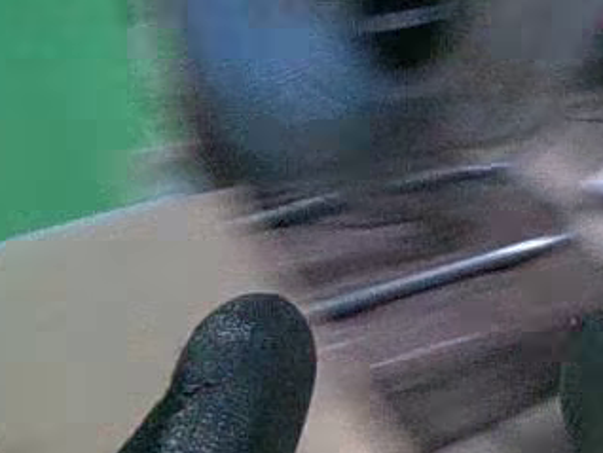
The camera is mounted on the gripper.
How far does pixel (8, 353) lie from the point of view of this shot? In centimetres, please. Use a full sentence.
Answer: The depth at pixel (8, 353) is 31.4 cm.
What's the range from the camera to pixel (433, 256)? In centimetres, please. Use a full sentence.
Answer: In camera coordinates, pixel (433, 256) has a depth of 75.7 cm.
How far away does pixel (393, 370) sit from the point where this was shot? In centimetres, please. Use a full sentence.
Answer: Pixel (393, 370) has a depth from the camera of 64.4 cm.
